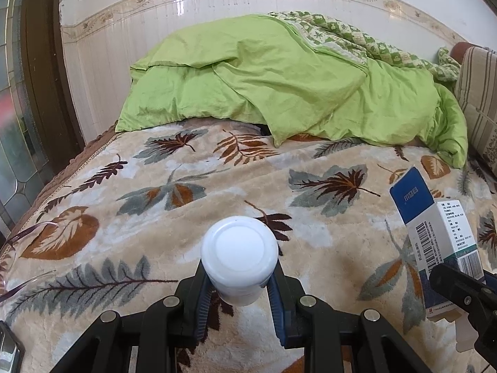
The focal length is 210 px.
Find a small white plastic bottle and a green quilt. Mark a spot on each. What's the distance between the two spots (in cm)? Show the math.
Small white plastic bottle: pixel (239, 255), depth ≈ 7.6 cm
Green quilt: pixel (275, 81), depth ≈ 38.7 cm
Offset in the image plane ≈ 28.6 cm
Depth offset = 38.7 - 7.6 = 31.1 cm
Straight-line distance = sqrt(offset in the image plane^2 + depth offset^2) = sqrt(28.6^2 + 31.1^2) = 42.3 cm
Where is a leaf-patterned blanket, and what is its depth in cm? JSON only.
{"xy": [310, 203], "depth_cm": 27.3}
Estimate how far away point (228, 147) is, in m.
0.412
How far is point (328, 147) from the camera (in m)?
0.409
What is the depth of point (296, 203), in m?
0.273
